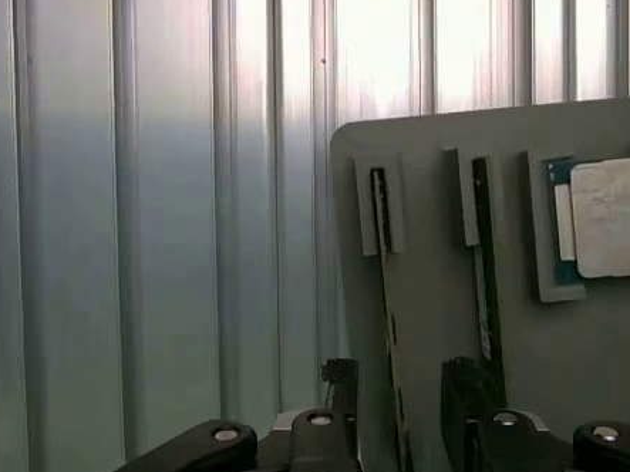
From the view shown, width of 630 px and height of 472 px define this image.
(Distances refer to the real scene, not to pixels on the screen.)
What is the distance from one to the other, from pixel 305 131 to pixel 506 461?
0.529 ft

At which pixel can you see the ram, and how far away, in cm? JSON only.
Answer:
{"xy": [386, 327], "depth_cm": 21.7}

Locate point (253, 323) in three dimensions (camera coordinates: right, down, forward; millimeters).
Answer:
(-24, 35, 234)

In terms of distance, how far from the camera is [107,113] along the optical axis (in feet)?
0.760

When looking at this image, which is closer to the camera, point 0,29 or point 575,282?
point 575,282

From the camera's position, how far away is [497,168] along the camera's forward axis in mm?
188

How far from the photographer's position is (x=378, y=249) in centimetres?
19.9

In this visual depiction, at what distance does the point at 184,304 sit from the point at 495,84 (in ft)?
0.508

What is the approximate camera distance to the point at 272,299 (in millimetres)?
233

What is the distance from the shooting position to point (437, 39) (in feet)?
0.716

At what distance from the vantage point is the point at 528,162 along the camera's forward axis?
20.1 centimetres

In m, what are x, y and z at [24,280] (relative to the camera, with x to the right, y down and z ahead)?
(-0.118, 0.018, 0.240)

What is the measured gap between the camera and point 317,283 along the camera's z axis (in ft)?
0.759

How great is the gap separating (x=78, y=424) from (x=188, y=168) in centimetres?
11.5

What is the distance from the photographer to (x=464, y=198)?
193mm

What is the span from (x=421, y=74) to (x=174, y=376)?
0.159m

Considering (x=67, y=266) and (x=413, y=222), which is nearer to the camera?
(x=413, y=222)

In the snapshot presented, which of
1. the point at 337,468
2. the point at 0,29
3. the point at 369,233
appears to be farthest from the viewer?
the point at 0,29
